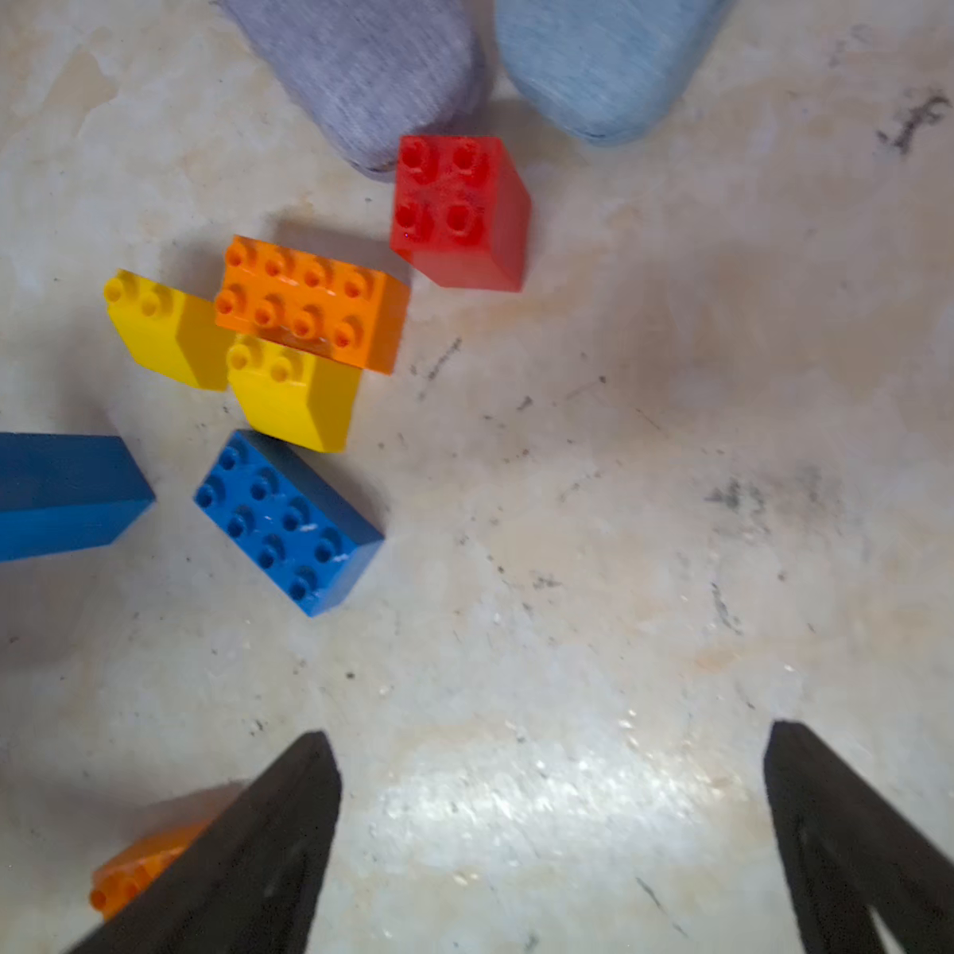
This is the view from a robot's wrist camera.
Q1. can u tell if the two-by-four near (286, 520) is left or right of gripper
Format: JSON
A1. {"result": "left"}

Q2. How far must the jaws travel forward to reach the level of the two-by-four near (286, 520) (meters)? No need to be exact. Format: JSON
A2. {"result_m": 0.10}

